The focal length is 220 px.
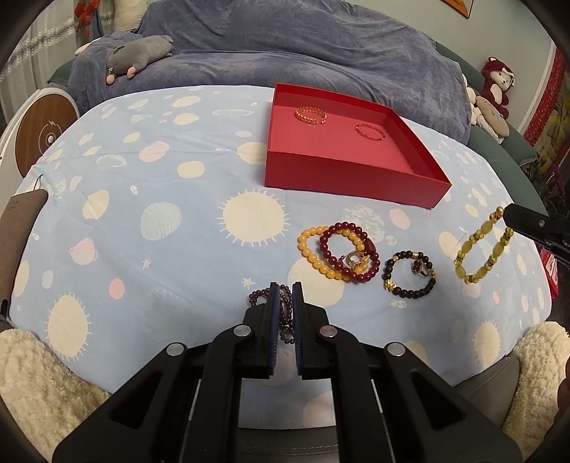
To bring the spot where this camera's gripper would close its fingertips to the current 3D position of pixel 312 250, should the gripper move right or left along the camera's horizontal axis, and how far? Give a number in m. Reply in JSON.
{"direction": "right", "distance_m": 0.025}

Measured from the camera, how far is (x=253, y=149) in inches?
10.98

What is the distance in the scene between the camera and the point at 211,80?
0.711 m

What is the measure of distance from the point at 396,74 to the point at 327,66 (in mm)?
478

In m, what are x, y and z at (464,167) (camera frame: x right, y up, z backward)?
(0.444, 0.159, -0.393)

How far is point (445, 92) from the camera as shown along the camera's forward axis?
2.811ft

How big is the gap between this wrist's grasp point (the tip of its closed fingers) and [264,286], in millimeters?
48

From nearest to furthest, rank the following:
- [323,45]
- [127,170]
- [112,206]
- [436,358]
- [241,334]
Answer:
1. [241,334]
2. [436,358]
3. [112,206]
4. [127,170]
5. [323,45]

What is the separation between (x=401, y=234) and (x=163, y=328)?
25.5cm

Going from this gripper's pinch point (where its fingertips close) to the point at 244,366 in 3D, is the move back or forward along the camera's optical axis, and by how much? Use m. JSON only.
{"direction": "back", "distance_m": 0.066}

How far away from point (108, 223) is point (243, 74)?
2.724 feet

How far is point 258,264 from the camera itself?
0.607 ft

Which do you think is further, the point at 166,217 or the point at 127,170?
the point at 127,170

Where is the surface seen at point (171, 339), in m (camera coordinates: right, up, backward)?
(-0.086, -0.082, -0.135)

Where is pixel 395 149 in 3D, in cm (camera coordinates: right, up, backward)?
(20.0, 15.0, -34.5)

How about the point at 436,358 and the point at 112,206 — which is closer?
the point at 436,358

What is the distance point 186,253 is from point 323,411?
0.173m

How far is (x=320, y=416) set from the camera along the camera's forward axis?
116 mm

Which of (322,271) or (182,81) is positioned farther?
(182,81)

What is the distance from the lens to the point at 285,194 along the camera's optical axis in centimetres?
23.6

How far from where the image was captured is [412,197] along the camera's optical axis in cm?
24.7

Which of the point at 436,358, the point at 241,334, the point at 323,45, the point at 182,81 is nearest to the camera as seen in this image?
the point at 241,334

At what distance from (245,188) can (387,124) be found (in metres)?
0.343

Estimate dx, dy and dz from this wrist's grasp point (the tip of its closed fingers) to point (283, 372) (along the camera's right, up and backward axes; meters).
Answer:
(-0.001, -0.067, -0.005)

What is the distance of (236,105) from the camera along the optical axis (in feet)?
1.189

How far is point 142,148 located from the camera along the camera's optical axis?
0.846 ft

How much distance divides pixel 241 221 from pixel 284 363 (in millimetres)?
133
